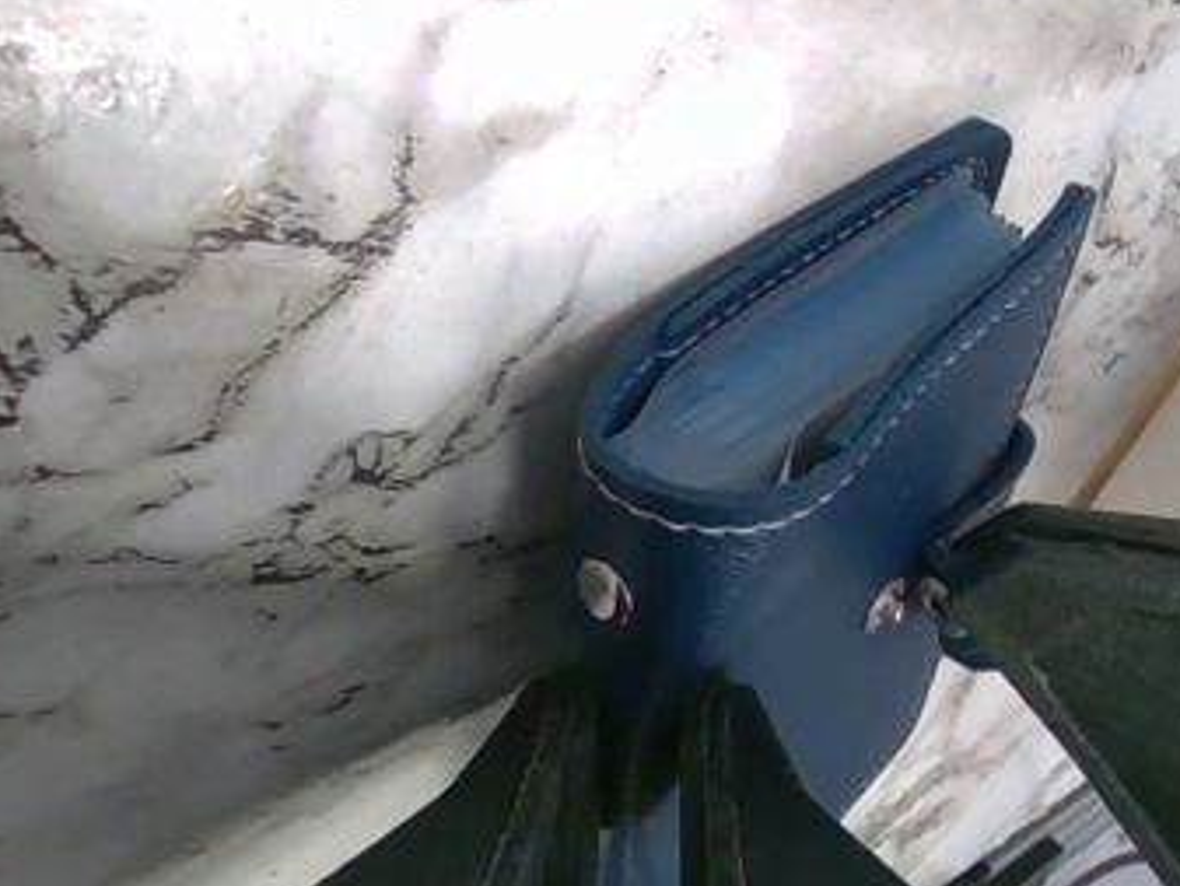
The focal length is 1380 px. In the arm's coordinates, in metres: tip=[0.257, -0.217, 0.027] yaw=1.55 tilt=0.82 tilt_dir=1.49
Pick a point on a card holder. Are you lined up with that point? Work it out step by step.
Card holder: pixel (810, 414)
Where the gripper would land, going straight down: (646, 712)
Error right in the picture ≈ 0.019 m
Error up in the picture ≈ 0.034 m
Picture right, in the arm's axes = (cos(yaw), sin(yaw)) = (cos(1.55), sin(1.55)) = (0.021, 1.000)
Picture up, in the arm's axes = (-sin(yaw), cos(yaw)) = (-1.000, 0.021)
Move = error right × picture right + error up × picture up = 0.019 × (0.021, 1.000) + 0.034 × (-1.000, 0.021) = (-0.034, 0.020) m
Goal = tip + move = (0.257, -0.217) + (-0.034, 0.020) = (0.223, -0.197) m
Length of the move = √((-0.034)² + 0.020²) = 0.039 m
Lined up (within 0.02 m)? 0.039 ≥ 0.02, so no
